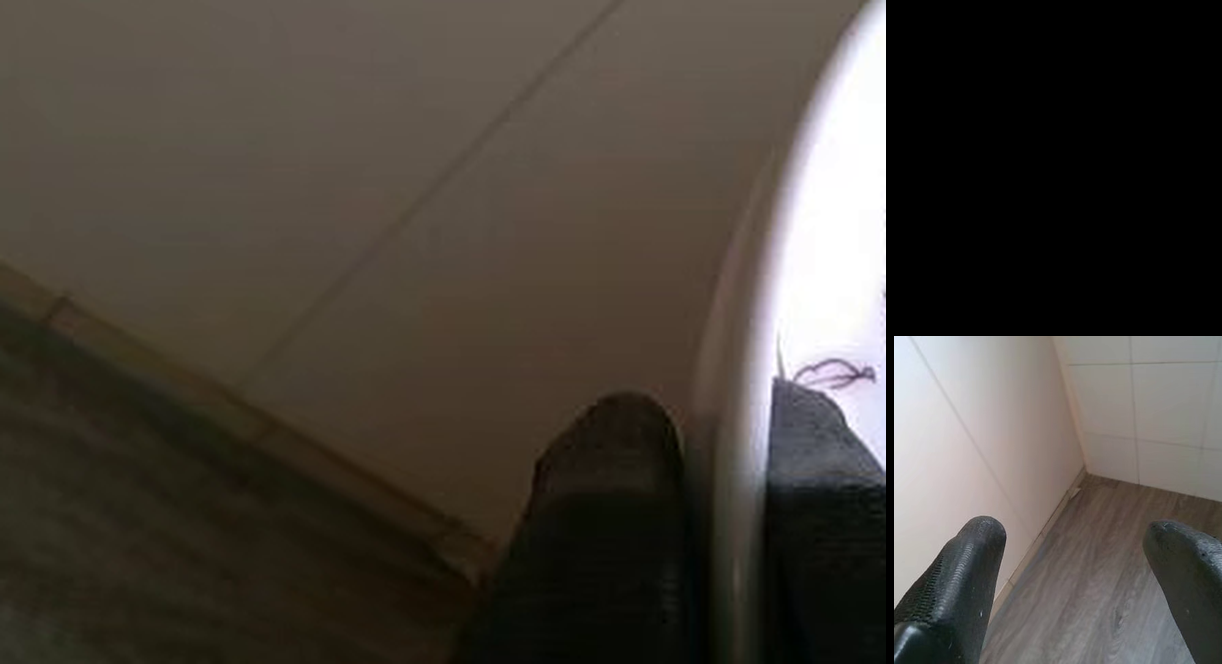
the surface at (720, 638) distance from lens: 6.8 cm.
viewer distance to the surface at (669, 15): 66.0 cm.
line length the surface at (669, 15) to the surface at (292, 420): 53.1 cm.
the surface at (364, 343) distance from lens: 93.9 cm.
